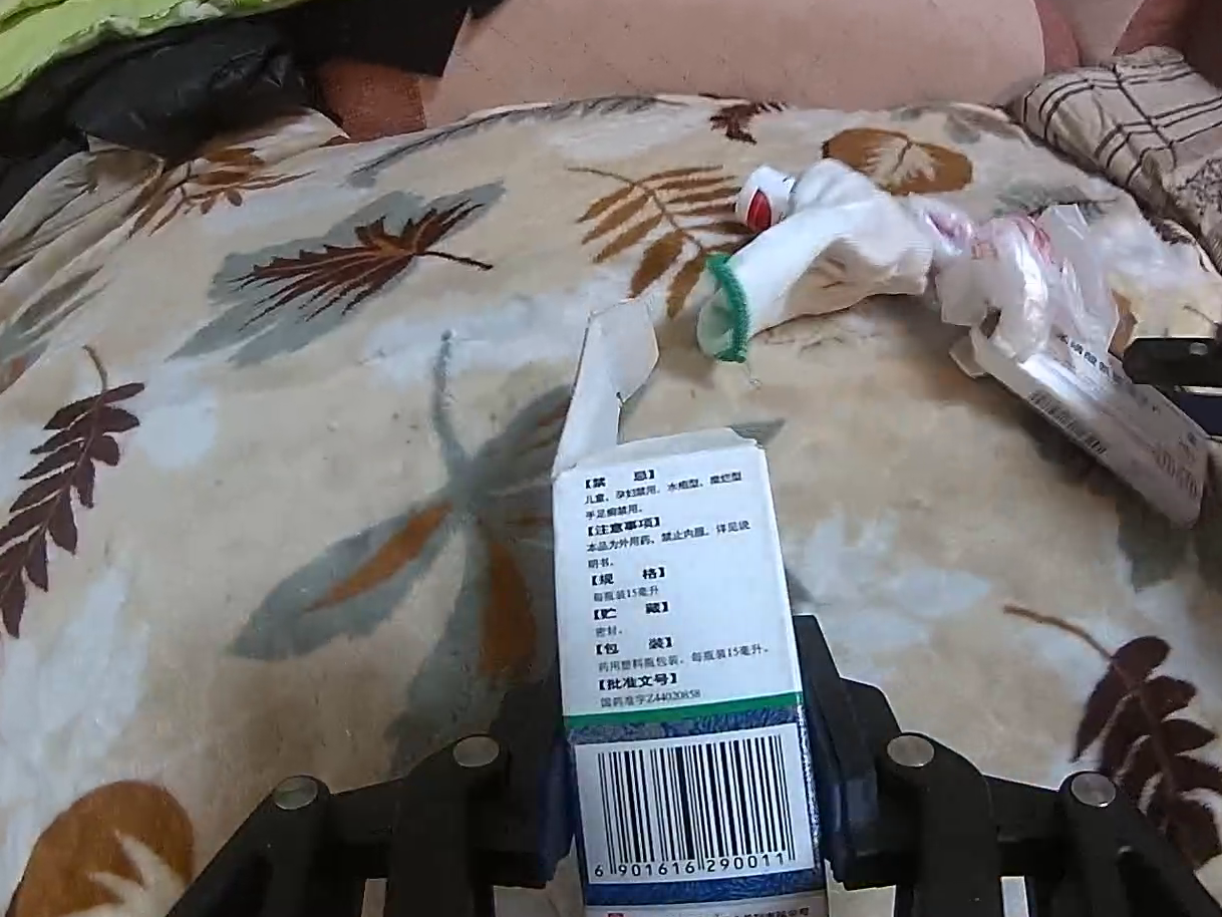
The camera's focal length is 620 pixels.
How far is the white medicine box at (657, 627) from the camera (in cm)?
8.9
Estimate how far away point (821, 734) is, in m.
0.08
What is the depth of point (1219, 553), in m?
0.17
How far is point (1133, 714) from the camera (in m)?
0.13
